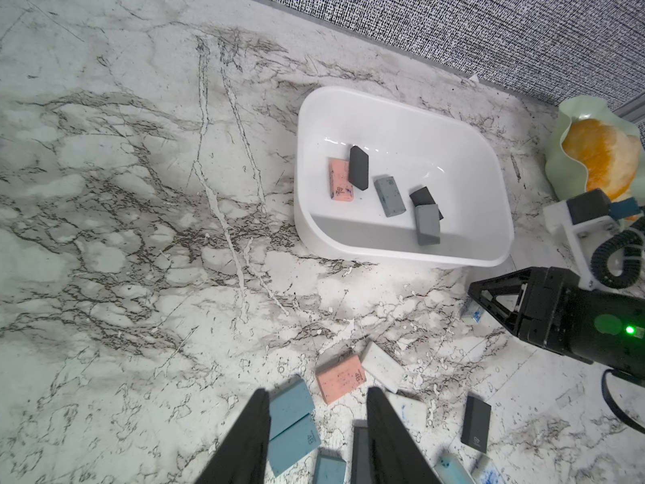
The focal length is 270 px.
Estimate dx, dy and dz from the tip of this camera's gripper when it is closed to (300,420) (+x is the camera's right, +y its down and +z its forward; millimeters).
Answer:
(-15, 89, 131)

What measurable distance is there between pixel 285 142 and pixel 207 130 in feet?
0.267

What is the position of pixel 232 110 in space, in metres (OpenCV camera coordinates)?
(-0.097, -0.133, 0.291)

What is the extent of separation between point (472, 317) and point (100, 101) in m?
0.440

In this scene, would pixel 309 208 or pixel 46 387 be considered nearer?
pixel 46 387

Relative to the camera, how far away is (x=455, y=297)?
1.062ft

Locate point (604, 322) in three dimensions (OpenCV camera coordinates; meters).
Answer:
(0.204, 0.055, 0.202)

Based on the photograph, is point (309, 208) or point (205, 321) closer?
point (205, 321)

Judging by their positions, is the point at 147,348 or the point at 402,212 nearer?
the point at 147,348

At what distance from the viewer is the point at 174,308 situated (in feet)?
0.725

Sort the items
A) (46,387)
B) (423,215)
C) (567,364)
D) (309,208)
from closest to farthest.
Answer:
1. (46,387)
2. (309,208)
3. (423,215)
4. (567,364)

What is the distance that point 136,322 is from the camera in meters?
0.210

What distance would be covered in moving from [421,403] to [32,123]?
0.420 metres

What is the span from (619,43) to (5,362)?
0.838m

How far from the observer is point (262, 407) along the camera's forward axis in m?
0.081

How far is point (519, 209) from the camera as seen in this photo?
0.406 meters

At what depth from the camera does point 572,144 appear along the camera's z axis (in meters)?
0.419

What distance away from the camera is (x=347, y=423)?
0.244 meters

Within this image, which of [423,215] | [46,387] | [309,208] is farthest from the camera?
[423,215]

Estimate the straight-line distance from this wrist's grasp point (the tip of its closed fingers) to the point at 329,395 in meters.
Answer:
0.161

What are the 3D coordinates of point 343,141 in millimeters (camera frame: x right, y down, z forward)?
(24, -110, 321)

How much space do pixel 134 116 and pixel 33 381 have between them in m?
0.216

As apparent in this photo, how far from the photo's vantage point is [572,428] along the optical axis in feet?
1.087

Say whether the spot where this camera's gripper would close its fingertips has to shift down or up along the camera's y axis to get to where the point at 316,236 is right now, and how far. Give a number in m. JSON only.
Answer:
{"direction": "up", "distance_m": 0.055}

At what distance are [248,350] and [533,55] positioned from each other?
1.988 feet

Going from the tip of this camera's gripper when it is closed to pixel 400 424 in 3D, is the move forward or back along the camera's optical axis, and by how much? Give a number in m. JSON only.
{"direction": "back", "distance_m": 0.019}

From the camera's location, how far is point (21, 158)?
21.3 centimetres
